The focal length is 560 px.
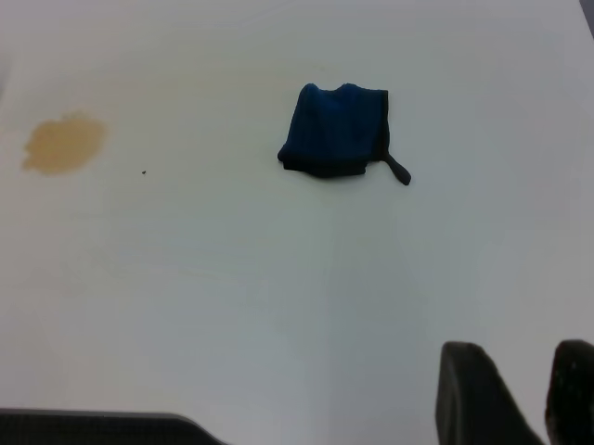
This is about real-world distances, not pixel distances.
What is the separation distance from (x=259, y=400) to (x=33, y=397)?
18.4 centimetres

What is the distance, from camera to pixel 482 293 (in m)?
0.513

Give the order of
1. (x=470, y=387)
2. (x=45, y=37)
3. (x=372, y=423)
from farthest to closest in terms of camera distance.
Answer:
(x=45, y=37) > (x=372, y=423) > (x=470, y=387)

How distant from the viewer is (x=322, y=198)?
0.569m

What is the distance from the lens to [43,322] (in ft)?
1.640

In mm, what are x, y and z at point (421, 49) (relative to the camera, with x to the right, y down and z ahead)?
(157, -215, 686)

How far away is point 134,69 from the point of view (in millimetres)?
668

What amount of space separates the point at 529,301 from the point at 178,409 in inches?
12.51

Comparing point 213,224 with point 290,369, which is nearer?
point 290,369

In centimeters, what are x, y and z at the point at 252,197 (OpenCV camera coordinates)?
(-4.0, -3.1, 57.1)

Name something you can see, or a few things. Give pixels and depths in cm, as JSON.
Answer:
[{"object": "blue rag", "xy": [335, 142], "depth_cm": 59.0}, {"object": "tea stain", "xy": [63, 143], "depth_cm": 60.9}]

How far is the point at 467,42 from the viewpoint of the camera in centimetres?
69.3

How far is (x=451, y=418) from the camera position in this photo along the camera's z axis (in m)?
0.091

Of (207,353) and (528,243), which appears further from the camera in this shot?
(528,243)

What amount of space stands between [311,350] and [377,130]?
0.256 metres

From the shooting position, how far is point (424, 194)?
572 millimetres

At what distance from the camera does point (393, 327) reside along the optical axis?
19.48 inches

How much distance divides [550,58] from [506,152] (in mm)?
165
